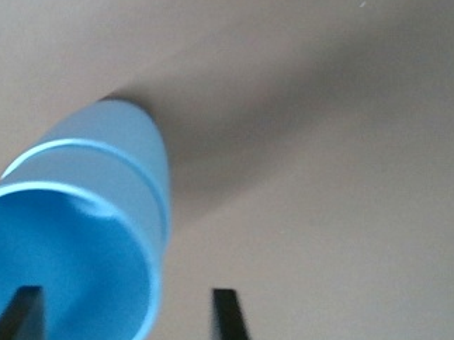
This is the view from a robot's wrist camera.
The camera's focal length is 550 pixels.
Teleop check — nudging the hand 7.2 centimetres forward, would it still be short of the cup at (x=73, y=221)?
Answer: yes
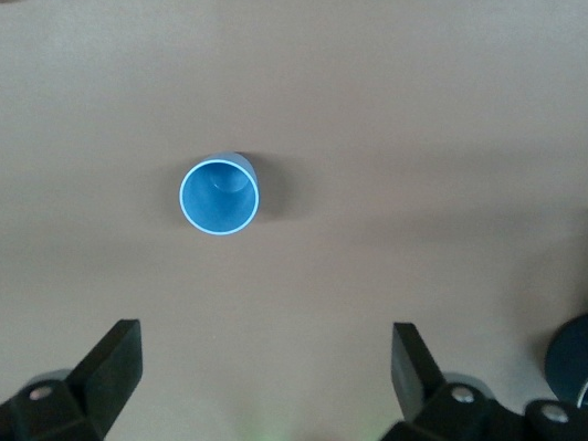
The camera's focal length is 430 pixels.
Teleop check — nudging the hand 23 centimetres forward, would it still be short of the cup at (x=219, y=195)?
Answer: yes
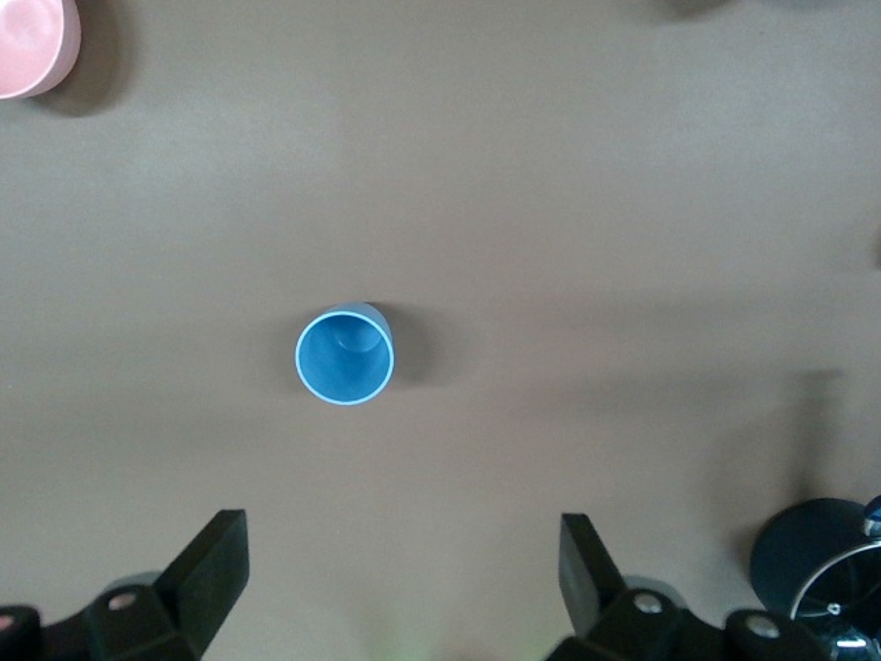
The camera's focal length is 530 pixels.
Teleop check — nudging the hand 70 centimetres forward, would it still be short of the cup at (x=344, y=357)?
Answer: no
